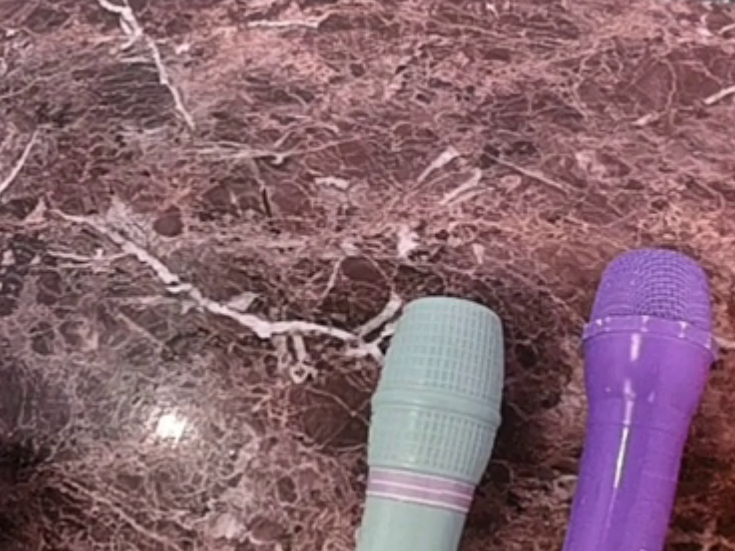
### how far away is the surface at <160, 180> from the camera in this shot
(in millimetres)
329

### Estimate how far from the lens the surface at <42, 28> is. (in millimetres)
406

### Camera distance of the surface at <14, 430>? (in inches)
11.2

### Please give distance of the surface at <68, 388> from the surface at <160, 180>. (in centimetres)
11.3

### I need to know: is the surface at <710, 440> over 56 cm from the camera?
nope

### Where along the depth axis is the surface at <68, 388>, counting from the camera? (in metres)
0.289

